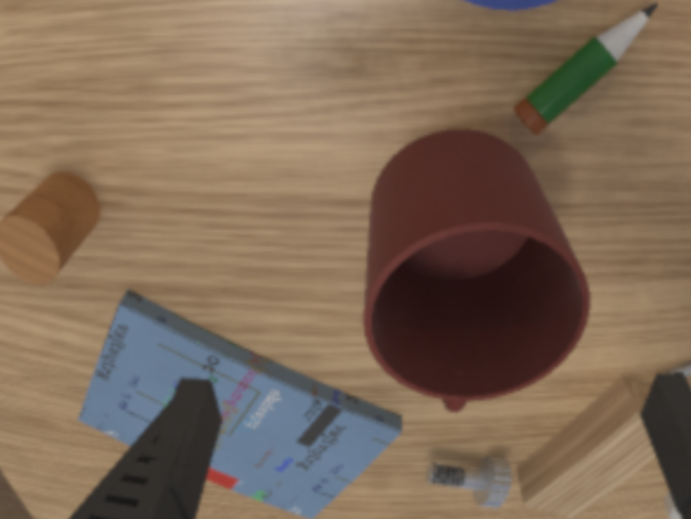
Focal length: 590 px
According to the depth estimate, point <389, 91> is 0.271 meters from the camera.
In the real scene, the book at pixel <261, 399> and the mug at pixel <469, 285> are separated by 0.153 meters, point to point.
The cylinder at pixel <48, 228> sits 0.269 meters from the camera.
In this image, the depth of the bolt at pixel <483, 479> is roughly 0.394 meters.
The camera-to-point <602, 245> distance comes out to 0.310 meters.
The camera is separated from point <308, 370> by 0.374 meters.
